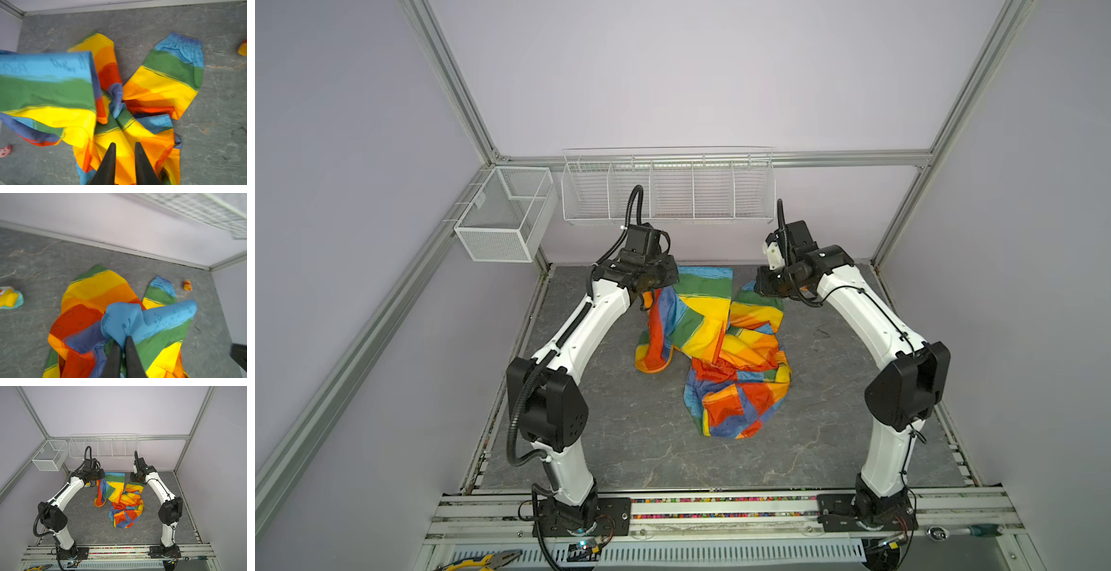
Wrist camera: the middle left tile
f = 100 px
What's the sideways correction so the jaws line up with the yellow duck located at x=3, y=298 (inches)? Seen from the wrist camera, the yellow duck located at x=3, y=298 is offset from the fingertips by 9.8 in to the left.
How far must I push the gripper forward so the fingertips line up with the yellow duck located at x=3, y=298 (inches)? The approach depth from the fingertips to the yellow duck located at x=3, y=298 is about 5.0 in.
